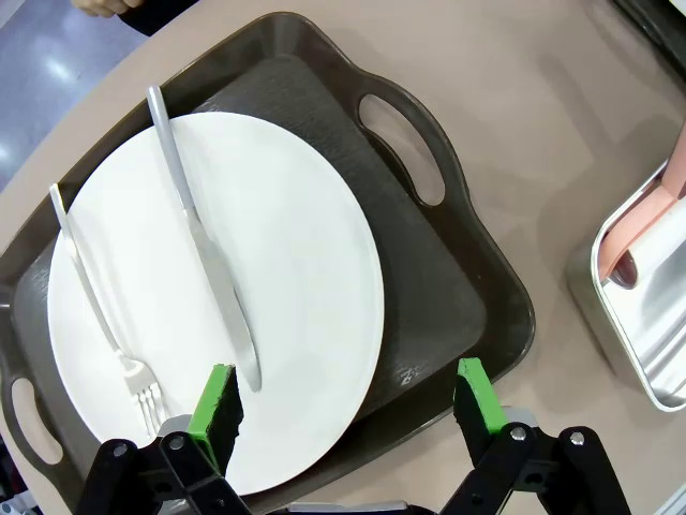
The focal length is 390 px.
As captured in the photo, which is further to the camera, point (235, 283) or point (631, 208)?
point (235, 283)

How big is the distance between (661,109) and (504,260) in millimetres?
220

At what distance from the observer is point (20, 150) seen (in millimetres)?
1236

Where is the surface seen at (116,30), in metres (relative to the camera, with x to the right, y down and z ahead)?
(-0.956, -0.984, 1.238)

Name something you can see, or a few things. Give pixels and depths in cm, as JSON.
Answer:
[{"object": "dark tray", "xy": [450, 291], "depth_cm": 23.6}]

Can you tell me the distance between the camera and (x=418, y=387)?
0.229 metres

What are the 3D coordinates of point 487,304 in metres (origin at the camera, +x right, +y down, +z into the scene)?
(0.090, 0.025, 0.230)

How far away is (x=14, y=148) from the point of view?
4.089ft

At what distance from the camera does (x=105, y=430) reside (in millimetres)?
238

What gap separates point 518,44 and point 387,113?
0.413 ft

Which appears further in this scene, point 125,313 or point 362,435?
point 125,313

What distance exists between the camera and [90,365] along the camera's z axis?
24.9cm

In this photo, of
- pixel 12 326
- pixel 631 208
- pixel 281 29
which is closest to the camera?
pixel 631 208

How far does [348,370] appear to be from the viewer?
0.712 feet

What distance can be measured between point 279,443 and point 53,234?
0.261 meters

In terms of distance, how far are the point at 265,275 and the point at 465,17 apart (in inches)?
9.90

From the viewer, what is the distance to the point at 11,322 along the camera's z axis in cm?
27.9

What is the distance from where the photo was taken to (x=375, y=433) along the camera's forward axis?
215 mm
